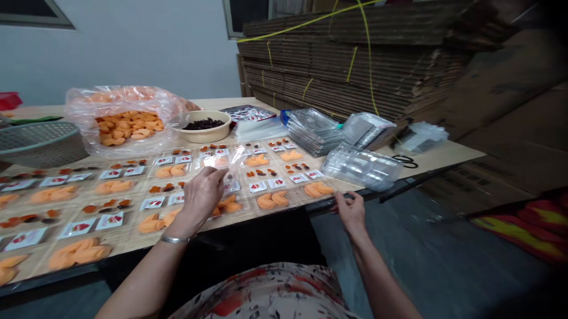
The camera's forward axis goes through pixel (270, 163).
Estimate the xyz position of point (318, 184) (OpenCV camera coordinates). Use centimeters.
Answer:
(14.2, 8.5, 41.5)

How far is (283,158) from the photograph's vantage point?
526 mm

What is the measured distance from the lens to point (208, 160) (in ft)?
1.601

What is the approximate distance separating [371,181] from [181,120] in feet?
2.335

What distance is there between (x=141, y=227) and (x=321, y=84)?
2.848 ft

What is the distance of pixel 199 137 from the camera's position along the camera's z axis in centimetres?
55.0

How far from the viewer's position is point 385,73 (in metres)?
0.436

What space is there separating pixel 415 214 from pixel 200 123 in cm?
177.8

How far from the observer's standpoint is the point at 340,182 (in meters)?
0.446

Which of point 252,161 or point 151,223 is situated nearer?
point 151,223

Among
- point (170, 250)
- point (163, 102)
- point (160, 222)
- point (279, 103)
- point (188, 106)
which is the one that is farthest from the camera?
point (279, 103)

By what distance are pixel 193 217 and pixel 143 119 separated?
720 millimetres

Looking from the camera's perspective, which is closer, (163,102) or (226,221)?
(226,221)

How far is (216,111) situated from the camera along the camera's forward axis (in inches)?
26.37

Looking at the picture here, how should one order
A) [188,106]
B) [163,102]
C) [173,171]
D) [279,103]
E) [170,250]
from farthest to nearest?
[279,103], [188,106], [163,102], [173,171], [170,250]

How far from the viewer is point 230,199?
1.198 ft

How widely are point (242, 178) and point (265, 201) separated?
124 millimetres

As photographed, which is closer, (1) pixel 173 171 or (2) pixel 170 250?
(2) pixel 170 250

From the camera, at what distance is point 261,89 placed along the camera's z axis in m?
0.952

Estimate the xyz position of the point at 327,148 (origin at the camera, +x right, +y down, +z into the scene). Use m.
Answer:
(0.216, -0.073, 0.530)

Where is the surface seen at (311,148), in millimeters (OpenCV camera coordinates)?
(154, -76, 533)

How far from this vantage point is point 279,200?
369 millimetres

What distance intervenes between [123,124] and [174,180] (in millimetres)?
471
